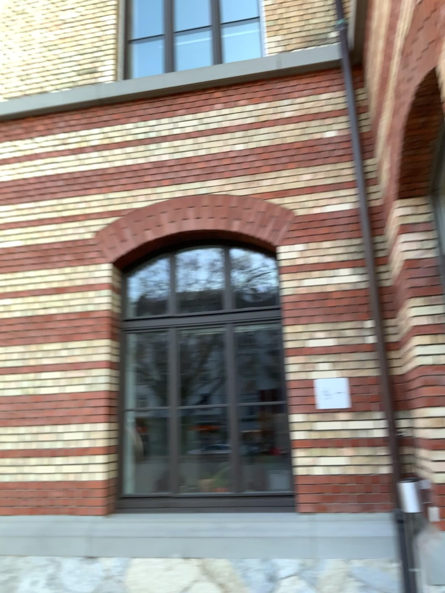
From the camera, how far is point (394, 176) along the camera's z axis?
3551 mm

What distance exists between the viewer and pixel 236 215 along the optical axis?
4.83 metres

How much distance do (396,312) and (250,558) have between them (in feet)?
7.43

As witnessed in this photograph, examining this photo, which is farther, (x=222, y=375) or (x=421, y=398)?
(x=222, y=375)

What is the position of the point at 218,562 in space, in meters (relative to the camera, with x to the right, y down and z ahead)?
(-0.03, 2.20, 3.99)

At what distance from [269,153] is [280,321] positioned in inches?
67.4

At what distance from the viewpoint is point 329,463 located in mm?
4109

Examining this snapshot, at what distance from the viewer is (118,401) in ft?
15.2

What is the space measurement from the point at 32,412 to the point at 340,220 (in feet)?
11.1

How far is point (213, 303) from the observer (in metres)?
4.99

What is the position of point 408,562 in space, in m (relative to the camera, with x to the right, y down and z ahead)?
(1.33, 1.95, 3.54)

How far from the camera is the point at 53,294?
193 inches

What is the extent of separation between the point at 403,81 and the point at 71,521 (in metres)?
4.21

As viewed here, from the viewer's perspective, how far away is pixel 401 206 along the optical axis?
3.74 m

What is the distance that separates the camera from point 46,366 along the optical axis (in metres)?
4.74

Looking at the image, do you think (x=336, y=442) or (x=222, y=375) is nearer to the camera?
(x=336, y=442)

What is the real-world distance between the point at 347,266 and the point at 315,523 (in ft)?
7.16

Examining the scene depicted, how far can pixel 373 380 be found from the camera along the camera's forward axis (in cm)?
417

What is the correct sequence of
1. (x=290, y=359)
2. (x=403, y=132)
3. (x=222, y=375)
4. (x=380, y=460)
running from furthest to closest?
(x=222, y=375) → (x=290, y=359) → (x=380, y=460) → (x=403, y=132)

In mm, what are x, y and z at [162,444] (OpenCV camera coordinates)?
(-556, 1451, 4648)

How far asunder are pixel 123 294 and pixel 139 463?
5.30ft

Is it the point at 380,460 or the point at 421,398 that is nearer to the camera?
the point at 421,398

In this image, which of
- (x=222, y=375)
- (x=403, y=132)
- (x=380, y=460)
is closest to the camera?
(x=403, y=132)
